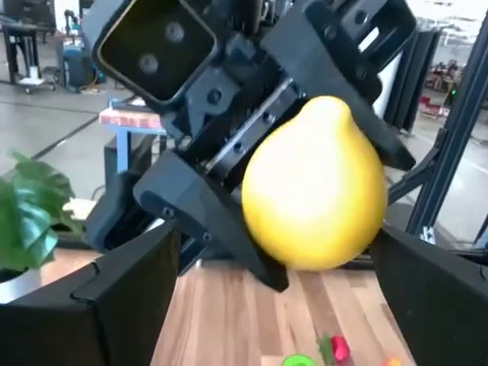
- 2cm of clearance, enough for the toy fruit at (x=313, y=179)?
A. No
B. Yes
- A. No
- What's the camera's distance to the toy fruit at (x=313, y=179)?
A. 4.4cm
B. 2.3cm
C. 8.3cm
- C. 8.3cm
